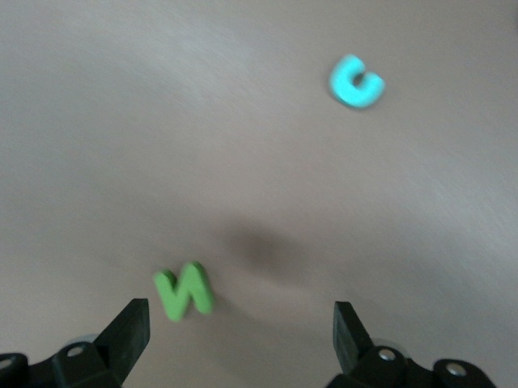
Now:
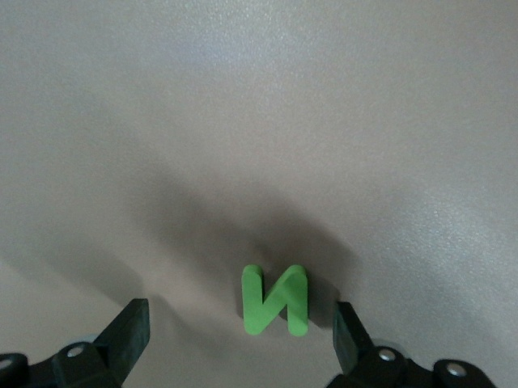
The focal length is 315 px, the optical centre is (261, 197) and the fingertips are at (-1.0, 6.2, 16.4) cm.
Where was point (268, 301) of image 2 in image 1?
[180, 293]
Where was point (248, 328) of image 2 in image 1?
[171, 317]
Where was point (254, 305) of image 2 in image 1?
[170, 298]
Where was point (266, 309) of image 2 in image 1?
[180, 299]
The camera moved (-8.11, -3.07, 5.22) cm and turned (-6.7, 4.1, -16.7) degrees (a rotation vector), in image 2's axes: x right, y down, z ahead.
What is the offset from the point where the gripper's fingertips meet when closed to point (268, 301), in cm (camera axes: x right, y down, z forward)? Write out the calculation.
Same point in image 1: (180, 293)
Lens distortion: small
With the camera's turn undone = (180, 293) rotated by (6.7, -4.1, 16.7) degrees = (139, 226)
Parallax in x = 139 − 268 = -129 px
Pixels from centre = 139 − 261 = -122 px
Depth = (focal length × move right − pixels from centre × move ahead) ÷ parallax = (315 × (-8.11) − (-122) × 5.22) ÷ (-129) = (-2554.65 − (-636.84)) ÷ (-129) = -1917.81 ÷ (-129) = 14.9 cm
Right of the camera = (x − centre x) × depth ÷ focal length = (268 − 261) × 14.9 ÷ 315 = 0.3 cm
Down from the camera = (y − centre y) × depth ÷ focal length = (301 − 197) × 14.9 ÷ 315 = 4.9 cm
Offset = (right, down, depth) − fingertips = (0.3, 4.9, 14.9) − (-1.0, 6.2, 16.4) = (1.3, -1.3, -1.5) cm
Between the fingers? maybe
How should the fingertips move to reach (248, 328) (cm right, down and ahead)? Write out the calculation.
Same point in image 1: (171, 317)
Lens distortion: small
With the camera's turn undone = (171, 317) rotated by (6.7, -4.1, 16.7) degrees = (124, 246)
Parallax in x = 124 − 248 = -124 px
Pixels from centre = 124 − 261 = -137 px
Depth = (focal length × move right − pixels from centre × move ahead) ÷ parallax = (315 × (-8.11) − (-137) × 5.22) ÷ (-124) = (-2554.65 − (-715.14)) ÷ (-124) = -1839.51 ÷ (-124) = 14.8 cm
Right of the camera = (x − centre x) × depth ÷ focal length = (248 − 261) × 14.8 ÷ 315 = -0.6 cm
Down from the camera = (y − centre y) × depth ÷ focal length = (328 − 197) × 14.8 ÷ 315 = 6.2 cm
Offset = (right, down, depth) − fingertips = (-0.6, 6.2, 14.8) − (-1.0, 6.2, 16.4) = (0.4, 0.0, -1.6) cm
Between the fingers? yes
